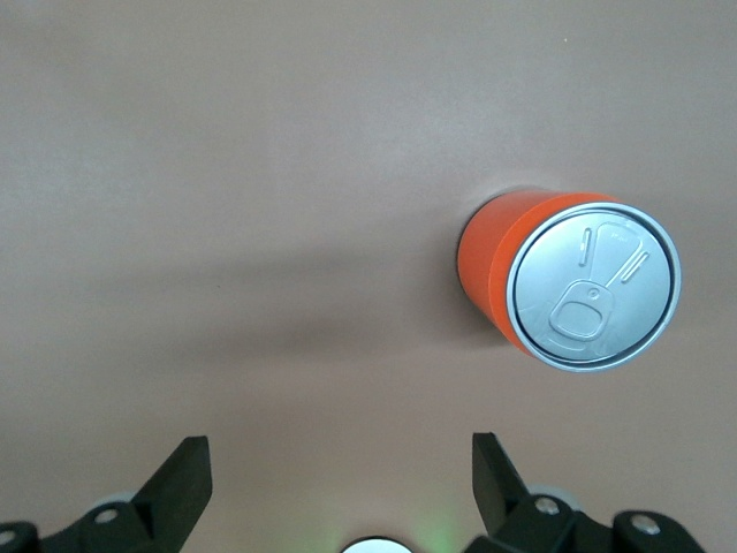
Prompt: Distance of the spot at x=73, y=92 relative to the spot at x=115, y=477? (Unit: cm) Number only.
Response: 57

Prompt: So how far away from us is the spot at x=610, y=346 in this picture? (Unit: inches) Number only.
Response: 17

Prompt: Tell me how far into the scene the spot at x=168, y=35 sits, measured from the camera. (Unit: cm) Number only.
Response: 56

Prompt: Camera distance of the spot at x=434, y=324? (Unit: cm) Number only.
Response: 64

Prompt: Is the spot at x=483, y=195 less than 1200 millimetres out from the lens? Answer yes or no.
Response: Yes

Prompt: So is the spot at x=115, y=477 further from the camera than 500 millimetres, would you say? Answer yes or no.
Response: Yes

